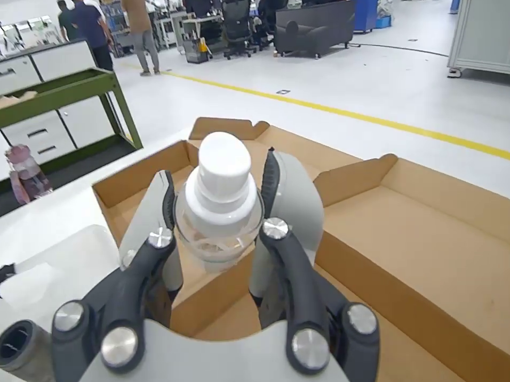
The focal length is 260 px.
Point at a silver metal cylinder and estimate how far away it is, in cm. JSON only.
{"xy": [23, 347], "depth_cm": 25.7}
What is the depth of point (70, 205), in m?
0.58
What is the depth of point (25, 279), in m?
0.32
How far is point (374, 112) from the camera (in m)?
1.92
